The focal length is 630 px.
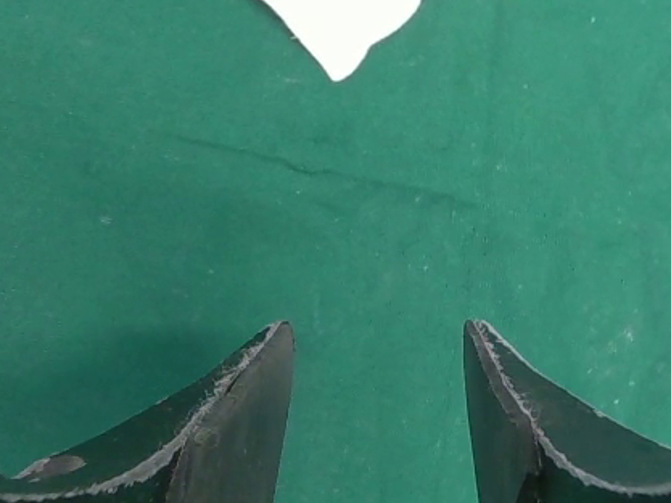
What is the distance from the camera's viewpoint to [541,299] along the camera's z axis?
0.254 m

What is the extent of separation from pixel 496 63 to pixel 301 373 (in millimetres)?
145

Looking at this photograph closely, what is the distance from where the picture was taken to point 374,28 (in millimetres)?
223

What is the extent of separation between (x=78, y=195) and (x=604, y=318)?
21.5cm

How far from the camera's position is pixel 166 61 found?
0.196m

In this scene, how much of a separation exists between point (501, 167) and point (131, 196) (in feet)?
0.459

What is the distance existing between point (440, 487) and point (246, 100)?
15.4 centimetres

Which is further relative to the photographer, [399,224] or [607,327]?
[607,327]

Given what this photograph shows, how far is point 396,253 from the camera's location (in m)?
0.227

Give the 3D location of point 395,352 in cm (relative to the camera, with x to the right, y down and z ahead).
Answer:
(2.2, 3.6, 22.6)

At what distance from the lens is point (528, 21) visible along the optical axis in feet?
0.844

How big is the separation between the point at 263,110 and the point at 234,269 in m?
0.053

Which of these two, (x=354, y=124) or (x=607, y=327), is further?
(x=607, y=327)

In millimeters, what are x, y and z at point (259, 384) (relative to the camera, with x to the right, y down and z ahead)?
(-13, 24, 116)

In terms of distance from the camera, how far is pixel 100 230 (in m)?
0.188

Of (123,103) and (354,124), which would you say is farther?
(354,124)

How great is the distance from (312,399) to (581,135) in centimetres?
16.4

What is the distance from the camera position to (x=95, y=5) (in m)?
0.188

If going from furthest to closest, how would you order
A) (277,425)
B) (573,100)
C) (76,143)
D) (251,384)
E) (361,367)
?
(573,100) → (361,367) → (76,143) → (277,425) → (251,384)

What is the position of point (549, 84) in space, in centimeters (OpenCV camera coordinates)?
(9.3, -7.3, 26.1)

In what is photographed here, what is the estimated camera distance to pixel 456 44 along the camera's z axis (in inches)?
9.50

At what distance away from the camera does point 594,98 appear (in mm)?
273

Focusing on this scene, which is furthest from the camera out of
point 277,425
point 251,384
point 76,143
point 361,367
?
point 361,367
